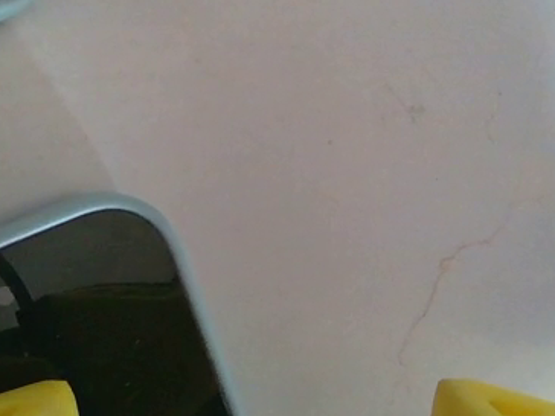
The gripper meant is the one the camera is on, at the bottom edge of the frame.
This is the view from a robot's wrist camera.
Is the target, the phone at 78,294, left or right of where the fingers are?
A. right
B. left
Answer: B
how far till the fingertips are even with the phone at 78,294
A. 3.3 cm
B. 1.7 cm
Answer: B
